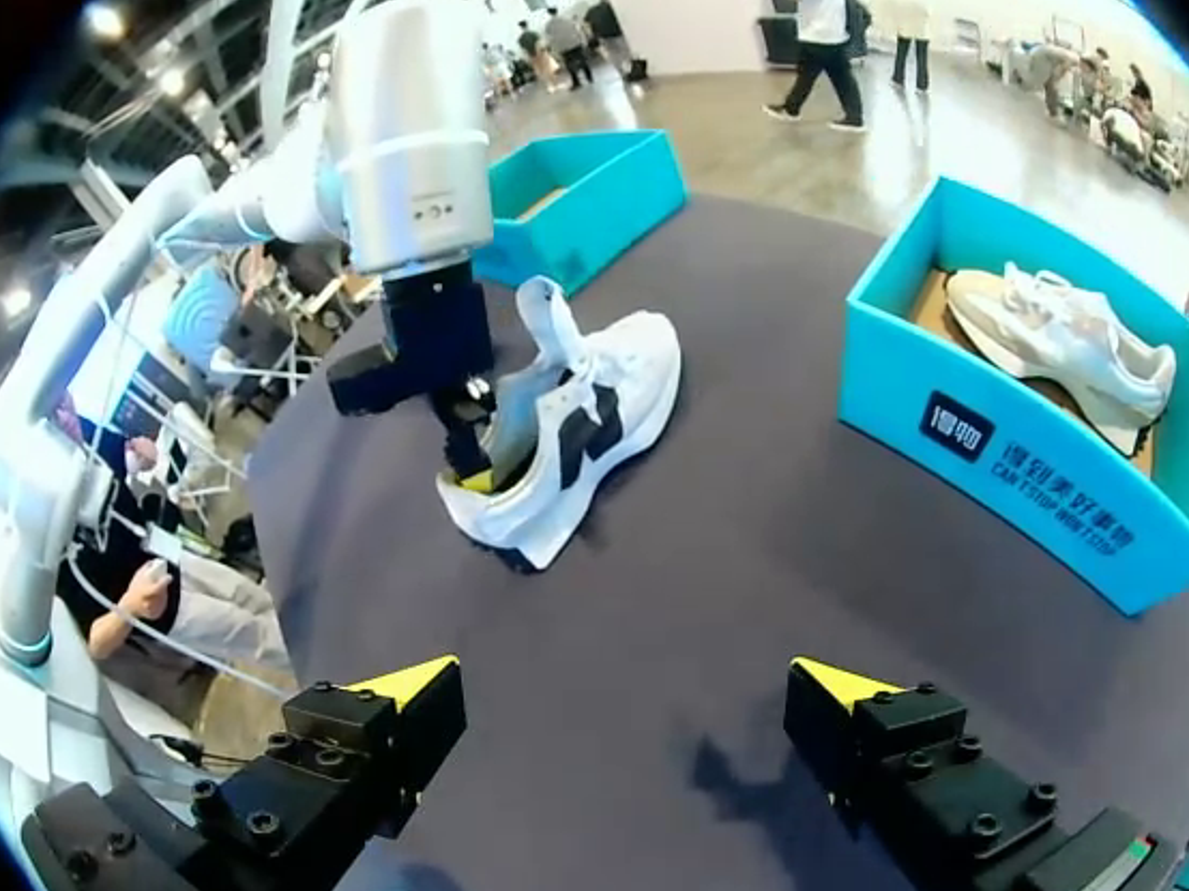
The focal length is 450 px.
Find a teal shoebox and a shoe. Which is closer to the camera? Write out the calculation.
Teal shoebox: at (956, 424), depth: about 26.8 cm
Shoe: at (593, 402), depth: about 38.3 cm
Depths: 26.8 < 38.3
Closer: teal shoebox
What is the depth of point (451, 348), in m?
0.26
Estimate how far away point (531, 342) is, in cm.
57.4
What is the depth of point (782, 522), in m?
0.36
